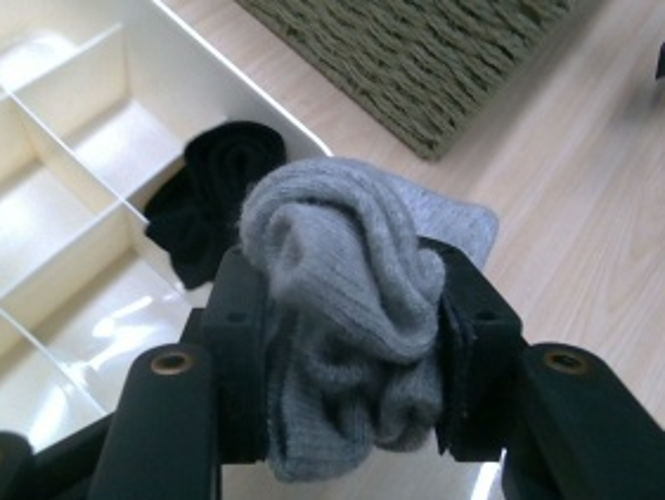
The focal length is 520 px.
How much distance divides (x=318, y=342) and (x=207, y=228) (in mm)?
104

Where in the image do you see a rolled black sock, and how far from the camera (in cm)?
(211, 195), 18.7 cm

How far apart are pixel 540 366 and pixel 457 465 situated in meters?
0.192

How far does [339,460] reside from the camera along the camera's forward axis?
8.7cm

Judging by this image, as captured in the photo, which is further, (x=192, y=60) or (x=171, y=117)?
(x=171, y=117)

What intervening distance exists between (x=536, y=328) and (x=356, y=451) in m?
0.222

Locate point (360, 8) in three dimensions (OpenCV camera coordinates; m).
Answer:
(0.014, -0.119, 0.254)

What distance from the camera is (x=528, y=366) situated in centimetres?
7.2

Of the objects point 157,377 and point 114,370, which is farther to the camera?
point 114,370

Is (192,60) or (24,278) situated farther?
(192,60)

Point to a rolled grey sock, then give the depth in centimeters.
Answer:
(346, 306), 8.0 centimeters

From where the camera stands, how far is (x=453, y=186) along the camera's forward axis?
301 millimetres

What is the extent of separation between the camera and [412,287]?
8.3cm

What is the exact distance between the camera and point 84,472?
0.064 metres

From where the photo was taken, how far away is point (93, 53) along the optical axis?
214 millimetres

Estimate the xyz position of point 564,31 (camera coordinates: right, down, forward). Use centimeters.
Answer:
(16.6, -15.7, 38.0)

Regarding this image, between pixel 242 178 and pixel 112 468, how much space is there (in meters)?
0.146

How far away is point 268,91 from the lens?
11.27 inches

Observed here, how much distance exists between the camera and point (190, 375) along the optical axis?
6.7 centimetres
